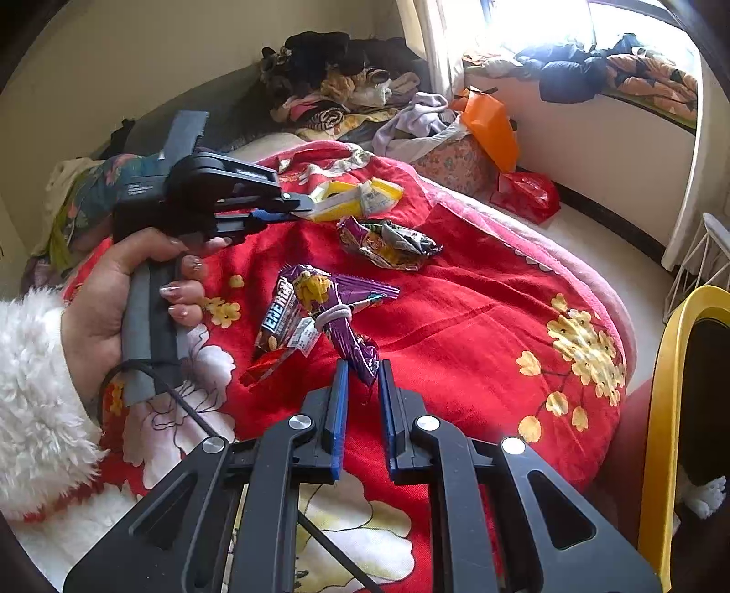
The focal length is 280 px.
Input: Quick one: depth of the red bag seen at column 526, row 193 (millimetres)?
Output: 1072 mm
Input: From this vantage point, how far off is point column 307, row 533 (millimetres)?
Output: 97 mm
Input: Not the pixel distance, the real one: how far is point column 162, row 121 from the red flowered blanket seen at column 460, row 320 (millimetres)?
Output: 2310 mm
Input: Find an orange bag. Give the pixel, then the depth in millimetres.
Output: column 493, row 127, 1037 mm
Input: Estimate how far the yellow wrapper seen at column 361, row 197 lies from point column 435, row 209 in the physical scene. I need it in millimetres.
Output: 72 mm
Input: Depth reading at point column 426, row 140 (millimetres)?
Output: 1126 mm
